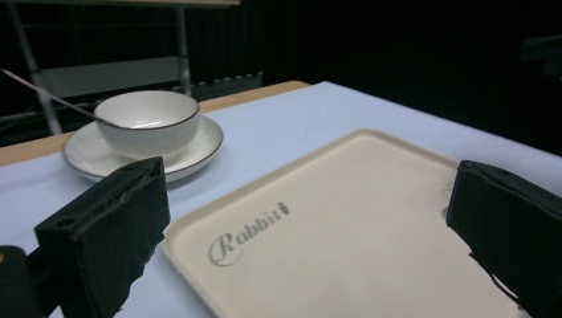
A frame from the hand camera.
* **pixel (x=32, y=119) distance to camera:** 170.0 centimetres.
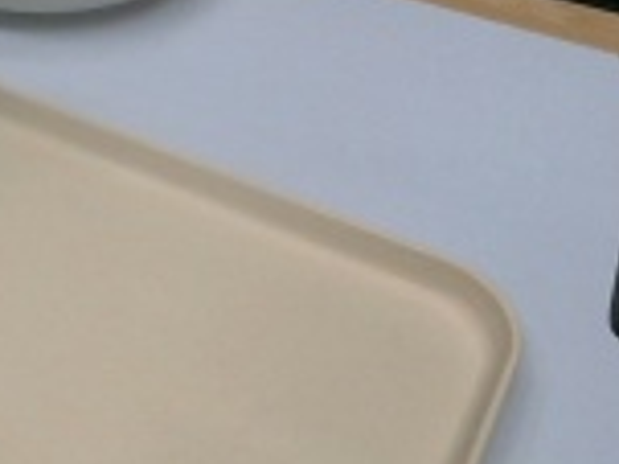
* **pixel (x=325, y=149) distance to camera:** 38.6 centimetres.
